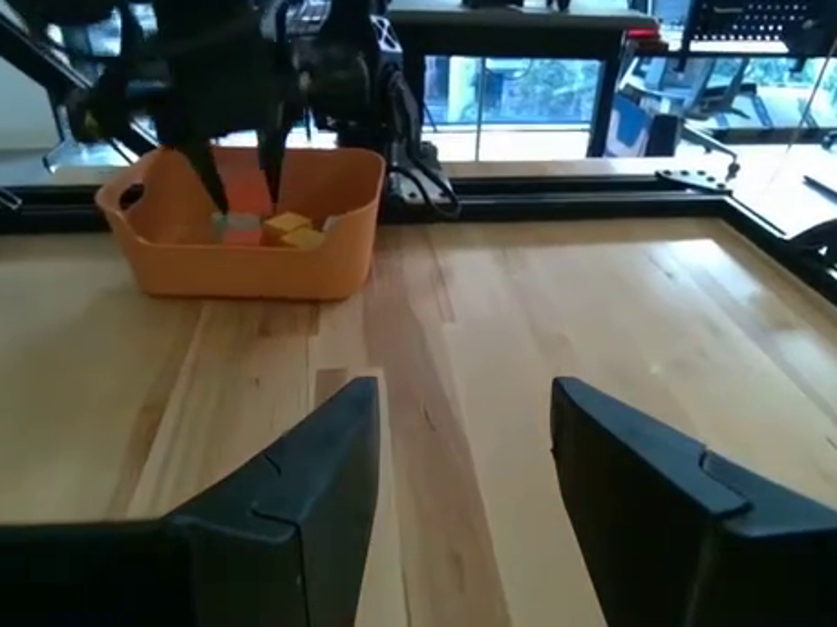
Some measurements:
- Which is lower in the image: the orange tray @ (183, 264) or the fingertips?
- In the image, the fingertips appear lower than the orange tray @ (183, 264).
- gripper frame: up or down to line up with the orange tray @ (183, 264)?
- Move the gripper down.
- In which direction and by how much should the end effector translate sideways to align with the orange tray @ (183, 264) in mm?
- Probably 180 mm left.
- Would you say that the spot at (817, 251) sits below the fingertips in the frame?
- No.
